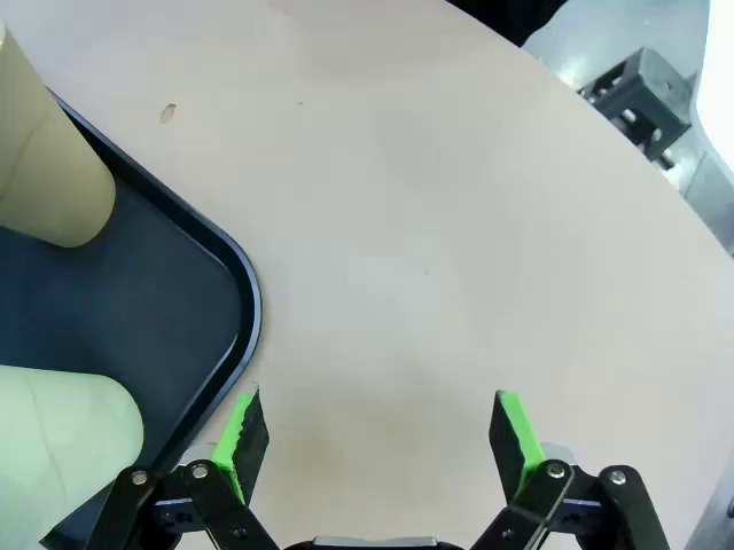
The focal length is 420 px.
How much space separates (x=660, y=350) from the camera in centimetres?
28.1

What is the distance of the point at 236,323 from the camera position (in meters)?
0.241

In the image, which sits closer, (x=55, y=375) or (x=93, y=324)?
(x=55, y=375)

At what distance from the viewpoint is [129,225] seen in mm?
241

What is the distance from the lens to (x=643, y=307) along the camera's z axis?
0.932 ft

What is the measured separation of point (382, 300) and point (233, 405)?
0.112 m

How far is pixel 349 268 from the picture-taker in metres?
0.258

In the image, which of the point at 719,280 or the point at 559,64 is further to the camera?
the point at 559,64

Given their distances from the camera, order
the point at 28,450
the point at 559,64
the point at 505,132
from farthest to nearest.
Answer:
the point at 559,64 → the point at 505,132 → the point at 28,450

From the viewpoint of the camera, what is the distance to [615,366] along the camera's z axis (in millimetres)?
273

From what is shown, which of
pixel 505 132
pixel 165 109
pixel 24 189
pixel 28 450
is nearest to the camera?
pixel 28 450

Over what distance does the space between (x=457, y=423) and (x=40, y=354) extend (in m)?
0.285

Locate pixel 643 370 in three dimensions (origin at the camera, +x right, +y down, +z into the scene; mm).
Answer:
(218, 63, 276)

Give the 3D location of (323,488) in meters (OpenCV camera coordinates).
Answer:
(-0.027, 0.121, 0.236)

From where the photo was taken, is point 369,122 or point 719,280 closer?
point 369,122

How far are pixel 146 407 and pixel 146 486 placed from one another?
0.543ft

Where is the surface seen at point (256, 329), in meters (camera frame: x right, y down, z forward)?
(-0.065, 0.022, 0.234)

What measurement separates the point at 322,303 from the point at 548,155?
20.6 cm

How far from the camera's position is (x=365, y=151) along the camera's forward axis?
0.891ft

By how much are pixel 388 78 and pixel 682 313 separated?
315mm

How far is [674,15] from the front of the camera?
1671 millimetres

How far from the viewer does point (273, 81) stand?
0.271 metres

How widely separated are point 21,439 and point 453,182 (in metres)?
0.281
